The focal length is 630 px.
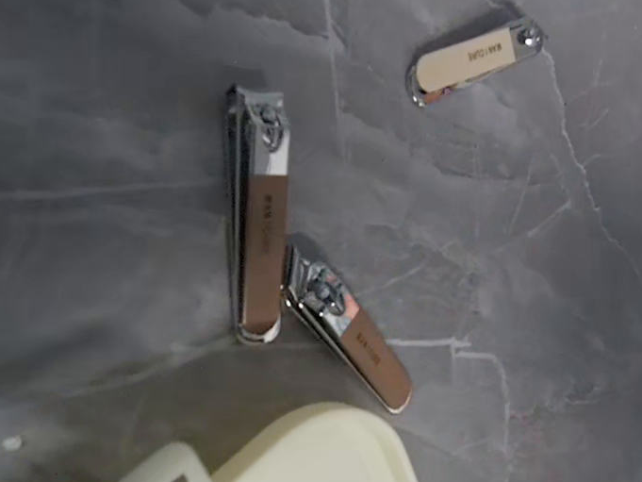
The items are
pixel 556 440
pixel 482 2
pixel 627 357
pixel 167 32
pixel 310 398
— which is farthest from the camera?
pixel 627 357

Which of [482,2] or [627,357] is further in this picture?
[627,357]

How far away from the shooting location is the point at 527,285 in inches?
8.69

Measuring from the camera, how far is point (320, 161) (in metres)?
0.17

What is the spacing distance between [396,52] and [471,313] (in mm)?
82

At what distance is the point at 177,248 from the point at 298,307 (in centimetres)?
3.3

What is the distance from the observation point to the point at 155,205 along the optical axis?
148 millimetres

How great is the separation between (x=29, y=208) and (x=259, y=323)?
0.177 ft

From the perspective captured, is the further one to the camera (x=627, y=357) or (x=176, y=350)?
(x=627, y=357)

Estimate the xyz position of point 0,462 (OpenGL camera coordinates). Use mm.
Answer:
(-61, -41, -133)

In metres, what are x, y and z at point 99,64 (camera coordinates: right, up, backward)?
(-0.044, 0.034, -0.141)

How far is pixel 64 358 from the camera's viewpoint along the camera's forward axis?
0.454ft

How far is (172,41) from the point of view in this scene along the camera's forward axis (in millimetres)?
149

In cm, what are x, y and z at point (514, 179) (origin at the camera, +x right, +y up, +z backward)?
(6.9, 2.0, -21.5)

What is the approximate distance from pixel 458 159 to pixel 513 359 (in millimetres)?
71

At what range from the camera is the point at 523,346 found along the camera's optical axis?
0.721 feet

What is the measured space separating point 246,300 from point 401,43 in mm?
84

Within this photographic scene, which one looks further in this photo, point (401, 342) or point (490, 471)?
point (490, 471)

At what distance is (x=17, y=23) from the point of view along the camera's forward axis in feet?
0.44

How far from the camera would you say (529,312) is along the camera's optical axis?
22.1 centimetres

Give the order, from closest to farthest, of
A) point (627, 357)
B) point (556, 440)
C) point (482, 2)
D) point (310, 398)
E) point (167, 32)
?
1. point (167, 32)
2. point (310, 398)
3. point (482, 2)
4. point (556, 440)
5. point (627, 357)

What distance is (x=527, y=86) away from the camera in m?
0.22

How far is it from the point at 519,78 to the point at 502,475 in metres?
0.13
